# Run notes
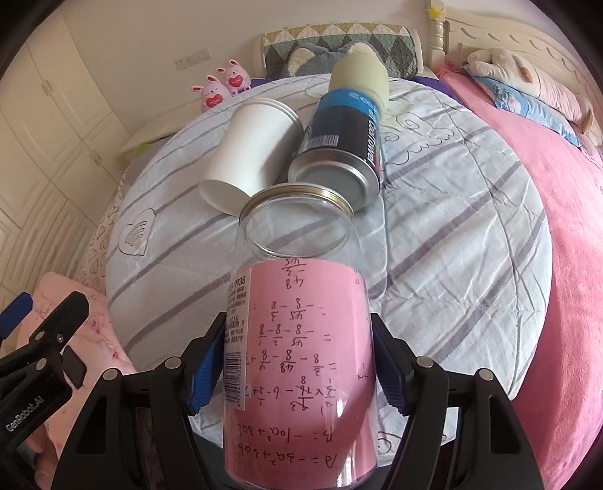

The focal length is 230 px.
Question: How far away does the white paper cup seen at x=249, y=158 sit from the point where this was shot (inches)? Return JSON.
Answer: {"result_in": 6.3}

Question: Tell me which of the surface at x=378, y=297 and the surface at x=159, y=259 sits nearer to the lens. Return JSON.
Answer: {"result": "surface at x=378, y=297"}

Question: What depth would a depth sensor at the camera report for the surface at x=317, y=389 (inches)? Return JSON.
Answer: {"result_in": 2.6}

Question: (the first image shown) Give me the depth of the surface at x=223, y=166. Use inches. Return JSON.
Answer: {"result_in": 6.1}

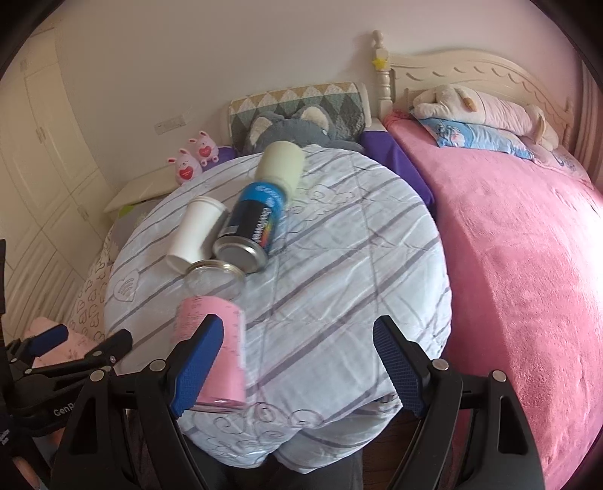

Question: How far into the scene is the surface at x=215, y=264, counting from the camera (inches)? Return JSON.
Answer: {"result_in": 8.6}

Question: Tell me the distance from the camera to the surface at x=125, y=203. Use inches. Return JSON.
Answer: {"result_in": 47.1}

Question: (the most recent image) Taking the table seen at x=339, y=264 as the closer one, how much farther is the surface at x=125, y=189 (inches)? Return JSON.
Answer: {"result_in": 44.9}

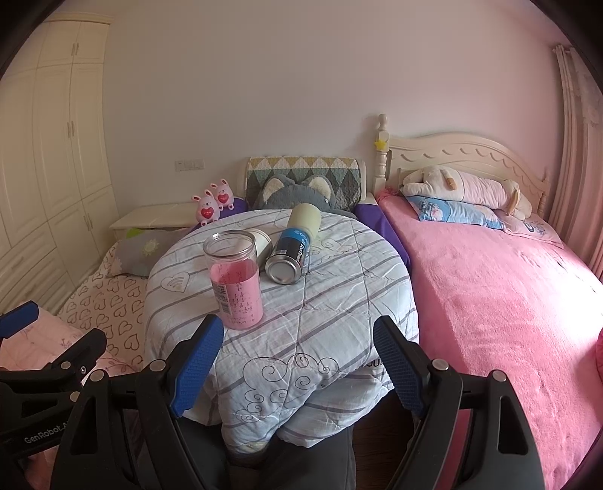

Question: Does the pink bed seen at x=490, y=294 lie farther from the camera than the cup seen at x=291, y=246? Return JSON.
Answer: {"result": true}

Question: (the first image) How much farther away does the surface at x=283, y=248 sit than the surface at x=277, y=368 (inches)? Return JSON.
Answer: {"result_in": 0.8}

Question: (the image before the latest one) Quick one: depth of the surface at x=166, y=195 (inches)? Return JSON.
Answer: {"result_in": 45.7}

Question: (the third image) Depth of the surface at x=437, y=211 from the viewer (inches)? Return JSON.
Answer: {"result_in": 41.0}

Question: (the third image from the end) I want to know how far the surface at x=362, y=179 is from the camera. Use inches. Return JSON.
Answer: {"result_in": 5.3}

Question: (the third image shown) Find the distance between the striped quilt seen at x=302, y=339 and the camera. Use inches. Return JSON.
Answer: {"result_in": 12.1}

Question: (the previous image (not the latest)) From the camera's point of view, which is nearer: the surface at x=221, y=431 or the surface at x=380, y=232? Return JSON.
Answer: {"result": "surface at x=221, y=431"}

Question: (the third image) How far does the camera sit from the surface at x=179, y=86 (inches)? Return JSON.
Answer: {"result_in": 45.0}

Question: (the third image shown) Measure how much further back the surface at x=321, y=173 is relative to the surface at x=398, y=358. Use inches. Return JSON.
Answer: {"result_in": 45.5}

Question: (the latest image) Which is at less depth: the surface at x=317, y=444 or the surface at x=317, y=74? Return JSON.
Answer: {"result": "surface at x=317, y=444"}

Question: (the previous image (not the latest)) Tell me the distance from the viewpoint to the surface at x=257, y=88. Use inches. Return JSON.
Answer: {"result_in": 40.0}

